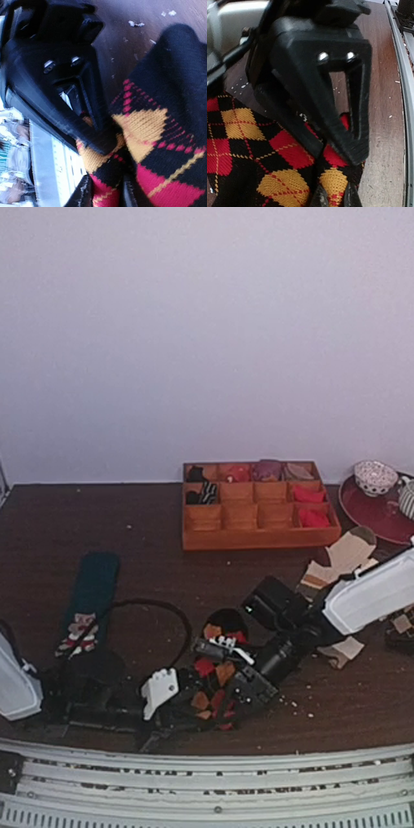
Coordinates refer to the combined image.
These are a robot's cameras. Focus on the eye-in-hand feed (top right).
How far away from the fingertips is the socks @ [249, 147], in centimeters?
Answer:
7.5
